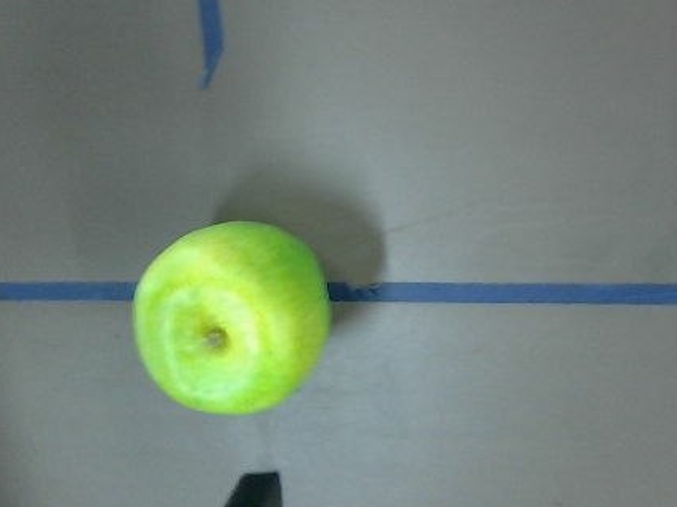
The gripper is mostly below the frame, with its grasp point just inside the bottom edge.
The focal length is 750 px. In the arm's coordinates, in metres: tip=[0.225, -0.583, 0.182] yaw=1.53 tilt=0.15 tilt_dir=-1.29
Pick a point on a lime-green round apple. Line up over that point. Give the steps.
Lime-green round apple: pixel (230, 307)
Going straight down, the gripper lands at: (532, 280)
Gap right in the picture ≈ -0.119 m
Gap up in the picture ≈ 0.002 m
Picture right, in the arm's axes = (cos(yaw), sin(yaw)) = (cos(1.53), sin(1.53)) = (0.041, 0.999)
Picture up, in the arm's axes = (-sin(yaw), cos(yaw)) = (-0.999, 0.041)
Move = gap right × picture right + gap up × picture up = -0.119 × (0.041, 0.999) + 0.002 × (-0.999, 0.041) = (-0.007, -0.119) m
New position = tip + move = (0.225, -0.583) + (-0.007, -0.119) = (0.218, -0.702) m
Length of the move = √((-0.007)² + (-0.119)²) = 0.119 m
Lined up to begin with (within 0.02 m)? 0.119 ≥ 0.02, so no
